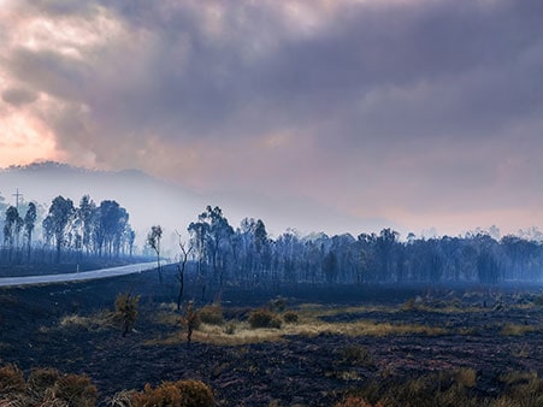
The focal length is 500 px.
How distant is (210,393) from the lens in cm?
1367

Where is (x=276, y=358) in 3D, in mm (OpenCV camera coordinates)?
(286, 7511, 24591)

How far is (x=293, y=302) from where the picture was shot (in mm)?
71371

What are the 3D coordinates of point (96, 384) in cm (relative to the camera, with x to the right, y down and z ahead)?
(-655, 688, 1988)

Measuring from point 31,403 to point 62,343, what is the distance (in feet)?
66.4

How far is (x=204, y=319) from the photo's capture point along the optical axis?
42863 mm

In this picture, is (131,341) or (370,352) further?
(131,341)

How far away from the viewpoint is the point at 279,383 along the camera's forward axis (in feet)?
62.9

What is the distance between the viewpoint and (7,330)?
108 ft

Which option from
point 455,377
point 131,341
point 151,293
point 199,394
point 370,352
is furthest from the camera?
point 151,293

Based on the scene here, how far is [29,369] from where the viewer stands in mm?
23007

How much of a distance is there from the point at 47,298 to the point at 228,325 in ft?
62.2

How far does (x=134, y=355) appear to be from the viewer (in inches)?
1051

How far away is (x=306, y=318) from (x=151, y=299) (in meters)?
20.7

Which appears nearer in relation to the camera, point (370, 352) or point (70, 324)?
point (370, 352)

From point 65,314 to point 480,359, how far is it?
1321 inches

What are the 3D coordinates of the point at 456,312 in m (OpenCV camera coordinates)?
(21.31, 12.54, 56.28)

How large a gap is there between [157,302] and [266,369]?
41.5m

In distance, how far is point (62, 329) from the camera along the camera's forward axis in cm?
3561

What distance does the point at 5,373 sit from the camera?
14356 millimetres

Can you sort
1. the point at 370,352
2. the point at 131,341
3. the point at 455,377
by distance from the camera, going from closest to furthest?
the point at 455,377 → the point at 370,352 → the point at 131,341

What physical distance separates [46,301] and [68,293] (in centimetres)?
880

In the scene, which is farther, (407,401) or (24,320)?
(24,320)
